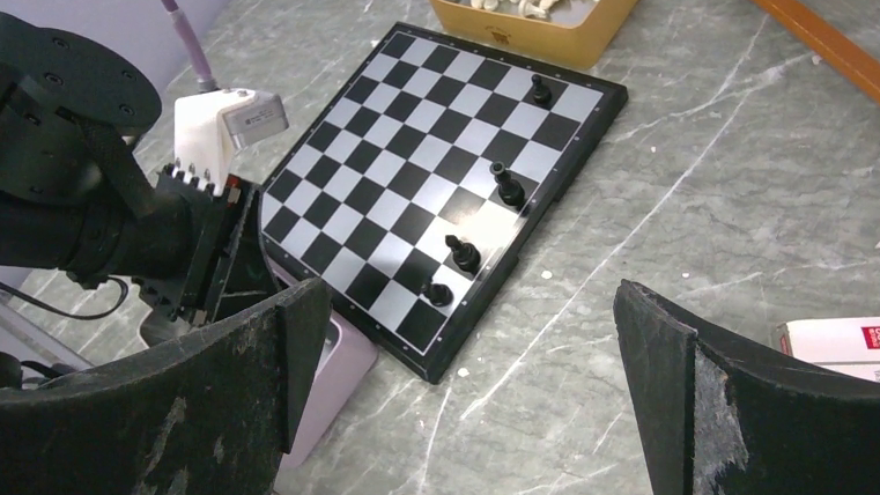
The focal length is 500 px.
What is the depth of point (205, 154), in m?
0.310
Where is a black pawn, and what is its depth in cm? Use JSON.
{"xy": [510, 187], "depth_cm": 39.3}
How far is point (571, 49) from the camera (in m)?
0.438
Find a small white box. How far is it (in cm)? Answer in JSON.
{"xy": [853, 345], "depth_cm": 26.4}
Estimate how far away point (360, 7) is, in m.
0.617
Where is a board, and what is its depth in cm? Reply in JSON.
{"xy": [381, 185], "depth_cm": 45.1}
